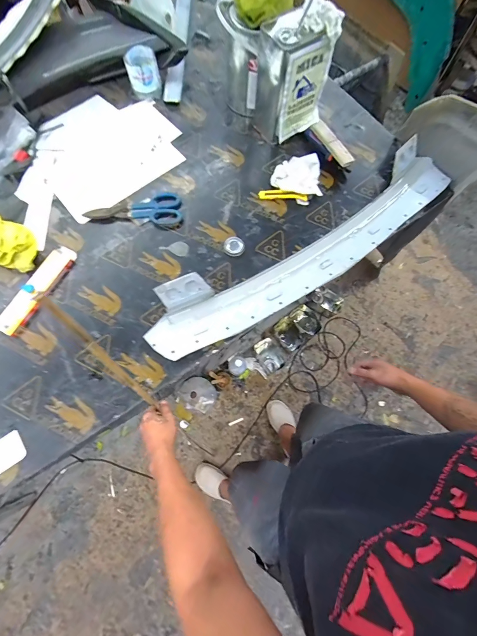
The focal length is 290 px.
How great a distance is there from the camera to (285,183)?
0.802m

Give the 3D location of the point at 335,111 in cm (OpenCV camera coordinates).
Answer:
(28.9, -61.4, 86.5)

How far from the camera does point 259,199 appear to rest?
2.621ft

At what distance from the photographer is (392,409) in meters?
1.442

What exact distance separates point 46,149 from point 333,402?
1512 mm

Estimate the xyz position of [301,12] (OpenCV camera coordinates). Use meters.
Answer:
(0.140, -0.684, 0.651)

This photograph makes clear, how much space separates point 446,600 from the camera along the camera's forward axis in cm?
16.8

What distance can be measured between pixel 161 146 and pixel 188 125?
116 millimetres

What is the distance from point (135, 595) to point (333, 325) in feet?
4.897

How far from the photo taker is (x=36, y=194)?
79.2 centimetres

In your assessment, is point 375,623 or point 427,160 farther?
point 427,160

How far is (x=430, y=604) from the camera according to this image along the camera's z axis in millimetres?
170

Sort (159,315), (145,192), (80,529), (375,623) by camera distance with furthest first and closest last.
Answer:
(80,529), (145,192), (159,315), (375,623)

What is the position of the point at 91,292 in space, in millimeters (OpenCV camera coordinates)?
(-358, -61, 707)

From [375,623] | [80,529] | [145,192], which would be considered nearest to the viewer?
[375,623]

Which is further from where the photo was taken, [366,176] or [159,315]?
[366,176]

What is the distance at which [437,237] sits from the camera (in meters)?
1.725

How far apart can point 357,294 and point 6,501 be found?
75.37 inches

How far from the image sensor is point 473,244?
1710 millimetres

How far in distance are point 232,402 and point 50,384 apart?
0.941 meters

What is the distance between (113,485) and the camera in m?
1.310

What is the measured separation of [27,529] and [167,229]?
1.435 metres

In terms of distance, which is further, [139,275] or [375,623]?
[139,275]
